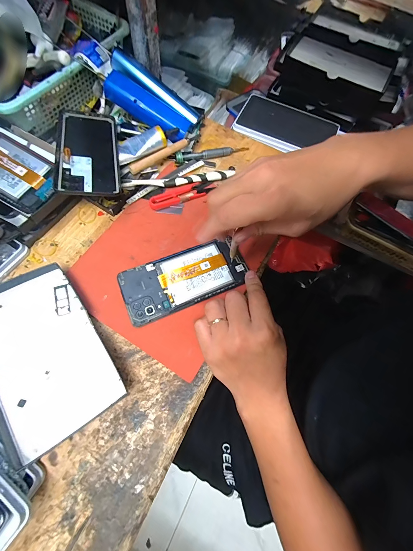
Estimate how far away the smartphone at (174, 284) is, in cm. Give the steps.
Edges: (124, 302), (244, 261)
Actual size parallel to the image plane ≈ 16.2 cm
Apparent size = √((244 − 124)² + (302 − 261)²) = 127 px
Focal length ≈ 240 px
Depth = focal length × actual size / apparent size = 240 × 16.2 / 127 = 30.6 cm
